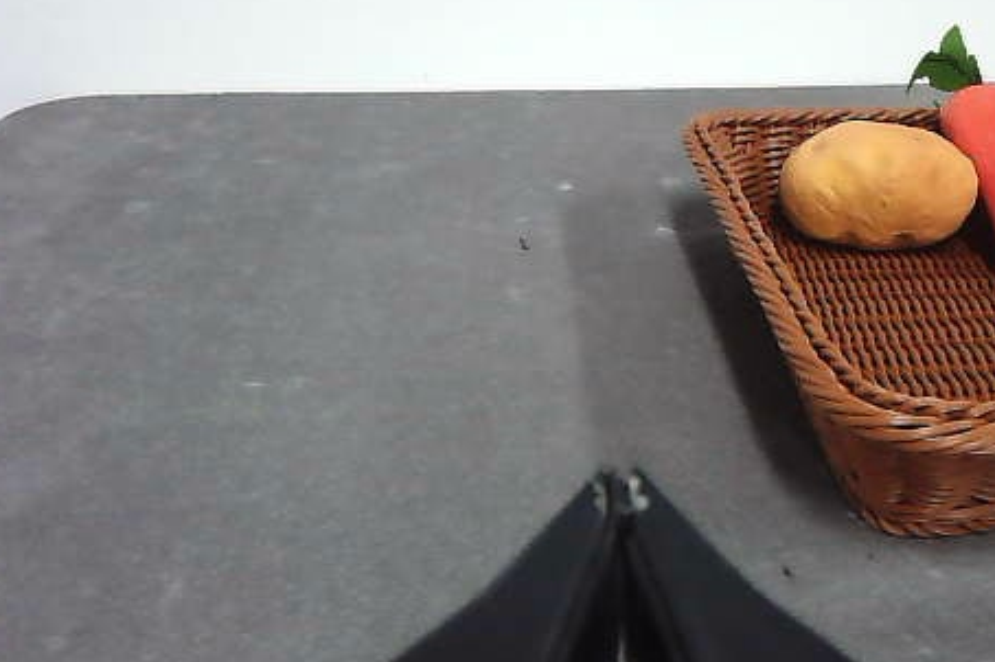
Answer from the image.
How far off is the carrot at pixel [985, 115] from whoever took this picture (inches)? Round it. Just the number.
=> 20
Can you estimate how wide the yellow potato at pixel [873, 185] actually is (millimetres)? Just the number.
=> 59
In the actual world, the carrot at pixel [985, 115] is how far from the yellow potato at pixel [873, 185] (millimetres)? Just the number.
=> 81
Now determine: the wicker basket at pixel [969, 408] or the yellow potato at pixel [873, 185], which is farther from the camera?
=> yellow potato
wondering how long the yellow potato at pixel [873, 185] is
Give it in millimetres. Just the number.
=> 90
